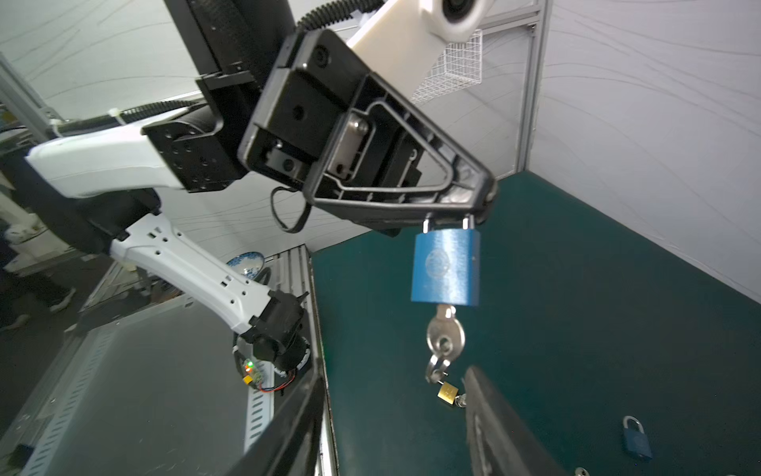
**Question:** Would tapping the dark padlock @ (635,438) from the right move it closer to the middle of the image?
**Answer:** yes

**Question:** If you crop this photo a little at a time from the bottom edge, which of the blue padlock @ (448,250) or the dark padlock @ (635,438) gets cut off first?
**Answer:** the dark padlock

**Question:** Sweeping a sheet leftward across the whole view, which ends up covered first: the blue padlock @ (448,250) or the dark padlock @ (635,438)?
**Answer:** the dark padlock

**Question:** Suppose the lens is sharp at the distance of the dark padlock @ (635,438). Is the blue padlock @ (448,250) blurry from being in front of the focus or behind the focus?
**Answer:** in front of the focus

